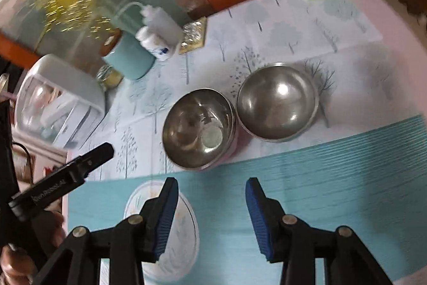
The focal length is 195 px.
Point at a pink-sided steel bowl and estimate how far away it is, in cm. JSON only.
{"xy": [199, 132], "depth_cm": 30.3}
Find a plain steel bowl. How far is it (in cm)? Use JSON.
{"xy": [277, 103], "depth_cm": 25.6}
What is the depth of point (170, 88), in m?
0.424
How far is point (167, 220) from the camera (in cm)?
8.6
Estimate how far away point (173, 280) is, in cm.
27.0
